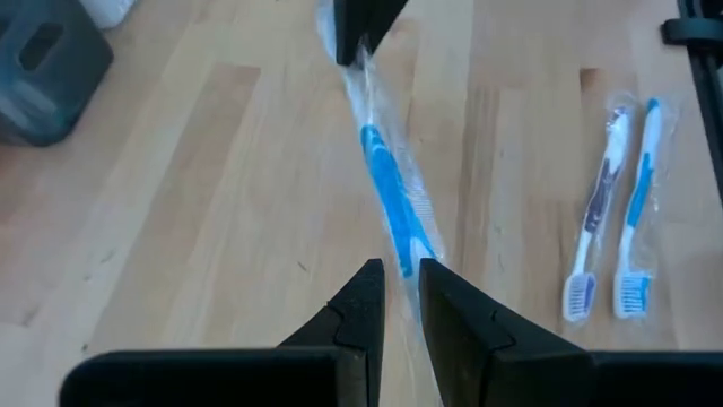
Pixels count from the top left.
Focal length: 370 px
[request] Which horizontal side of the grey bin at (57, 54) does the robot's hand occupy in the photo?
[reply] right
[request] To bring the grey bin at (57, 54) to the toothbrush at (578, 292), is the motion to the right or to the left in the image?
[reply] right
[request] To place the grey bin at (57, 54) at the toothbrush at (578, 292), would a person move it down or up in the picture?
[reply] down
